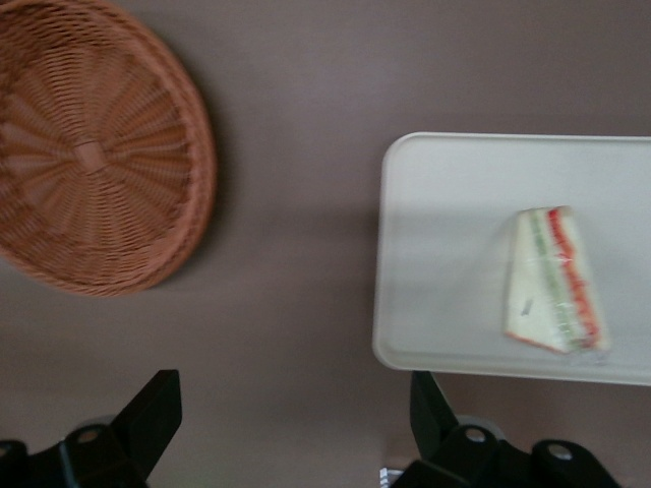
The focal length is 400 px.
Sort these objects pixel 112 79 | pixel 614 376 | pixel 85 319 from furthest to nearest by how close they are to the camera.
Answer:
pixel 85 319 > pixel 614 376 > pixel 112 79

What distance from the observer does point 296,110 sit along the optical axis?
1.319 ft

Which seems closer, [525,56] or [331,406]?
[525,56]

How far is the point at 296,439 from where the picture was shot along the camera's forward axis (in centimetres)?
51.7

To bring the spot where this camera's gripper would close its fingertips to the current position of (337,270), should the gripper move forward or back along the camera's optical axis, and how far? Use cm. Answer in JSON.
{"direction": "forward", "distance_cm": 28.3}

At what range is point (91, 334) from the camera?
504 mm

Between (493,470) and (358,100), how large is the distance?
0.36 metres

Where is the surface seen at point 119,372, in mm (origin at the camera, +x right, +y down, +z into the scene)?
(-274, 162, 516)

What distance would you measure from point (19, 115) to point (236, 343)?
0.34 meters

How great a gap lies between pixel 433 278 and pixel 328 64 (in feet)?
0.81

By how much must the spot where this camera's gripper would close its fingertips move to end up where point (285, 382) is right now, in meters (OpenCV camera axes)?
(-0.042, 0.115, 0.331)

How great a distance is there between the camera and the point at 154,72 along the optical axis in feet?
1.27

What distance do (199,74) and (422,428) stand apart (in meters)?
0.40

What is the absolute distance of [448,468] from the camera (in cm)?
8.9

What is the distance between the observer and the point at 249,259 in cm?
45.2

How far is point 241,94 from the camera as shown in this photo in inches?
15.82

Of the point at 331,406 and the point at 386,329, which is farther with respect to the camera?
the point at 331,406

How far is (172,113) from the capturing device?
0.40 m

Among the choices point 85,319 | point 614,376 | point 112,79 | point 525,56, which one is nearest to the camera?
point 525,56

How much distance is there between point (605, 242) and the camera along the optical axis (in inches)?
16.04

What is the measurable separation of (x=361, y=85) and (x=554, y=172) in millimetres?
212

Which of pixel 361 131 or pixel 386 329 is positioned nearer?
pixel 361 131

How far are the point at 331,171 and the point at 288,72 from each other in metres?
0.11

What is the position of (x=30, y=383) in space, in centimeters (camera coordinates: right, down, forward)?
(-40.6, 18.3, 53.5)

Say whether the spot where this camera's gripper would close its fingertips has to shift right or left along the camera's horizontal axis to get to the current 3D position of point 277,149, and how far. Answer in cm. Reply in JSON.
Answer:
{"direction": "left", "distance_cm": 4.2}

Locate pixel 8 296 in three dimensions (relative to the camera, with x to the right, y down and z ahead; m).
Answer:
(-0.407, 0.060, 0.500)

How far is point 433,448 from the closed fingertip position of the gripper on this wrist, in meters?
0.07
